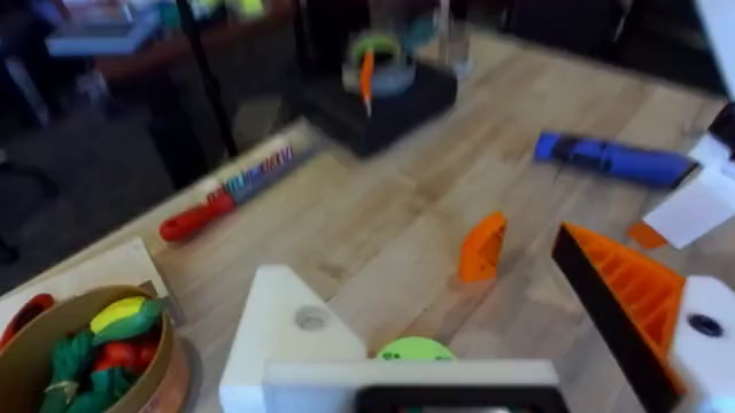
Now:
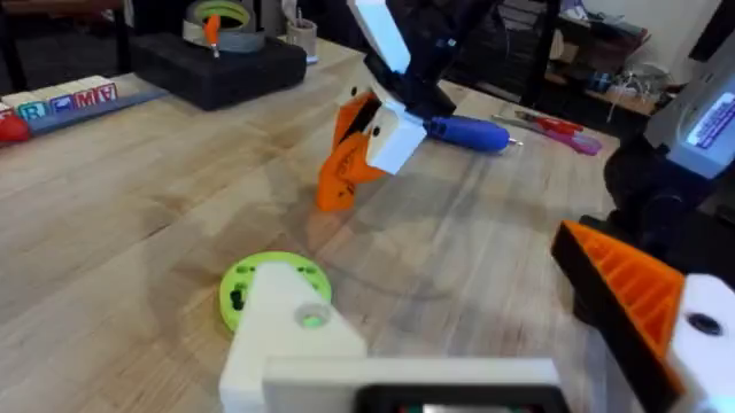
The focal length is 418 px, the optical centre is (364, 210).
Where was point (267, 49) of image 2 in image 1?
[415, 87]
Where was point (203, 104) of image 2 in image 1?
[360, 153]
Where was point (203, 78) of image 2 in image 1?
[359, 135]
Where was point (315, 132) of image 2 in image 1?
[463, 176]
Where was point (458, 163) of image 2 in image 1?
[627, 209]
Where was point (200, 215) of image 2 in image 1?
[355, 287]
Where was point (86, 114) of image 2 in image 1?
[271, 175]
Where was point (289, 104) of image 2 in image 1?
[439, 140]
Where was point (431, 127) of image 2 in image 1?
[591, 165]
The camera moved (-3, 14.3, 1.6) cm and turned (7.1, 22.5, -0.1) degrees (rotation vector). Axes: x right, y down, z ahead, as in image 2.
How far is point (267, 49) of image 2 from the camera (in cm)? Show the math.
Same point in image 1: (415, 87)
Lens distortion: small
With the camera's turn undone = (415, 87) rotated by (-7.1, -22.5, 0.1) degrees = (249, 139)
Shift in y = 139 - 49 = 90 px
Pixels from centre = 139 - 210 = -71 px
Depth = (focal length × move down - pixels from centre × move ahead) / shift = (418 × 14.3 - (-71) × 1.6) / 90 = (5977.4 - (-113.6)) / 90 = 6091 / 90 = 67.7 cm
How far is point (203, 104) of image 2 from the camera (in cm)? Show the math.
Same point in image 1: (360, 153)
Lens distortion: small
With the camera's turn undone = (360, 153) rotated by (-7.1, -22.5, 0.1) degrees = (187, 203)
Shift in y = 203 - 104 = 99 px
Pixels from centre = 203 - 210 = -7 px
Depth = (focal length × move down - pixels from centre × move ahead) / shift = (418 × 14.3 - (-7) × 1.6) / 99 = (5977.4 - (-11.2)) / 99 = 5988.6 / 99 = 60.5 cm
